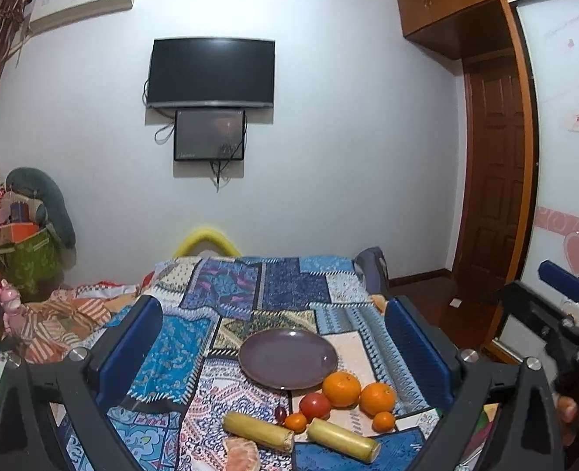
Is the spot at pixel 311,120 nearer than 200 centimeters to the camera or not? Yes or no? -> yes
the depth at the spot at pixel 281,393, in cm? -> Close to 41.3 centimeters.
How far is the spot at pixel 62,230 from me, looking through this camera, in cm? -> 116.3 centimeters from the camera.
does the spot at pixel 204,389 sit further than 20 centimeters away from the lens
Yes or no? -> yes
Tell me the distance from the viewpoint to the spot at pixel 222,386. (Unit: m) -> I'd estimate 0.408 meters.
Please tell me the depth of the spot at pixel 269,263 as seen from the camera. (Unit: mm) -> It's about 915 millimeters away.
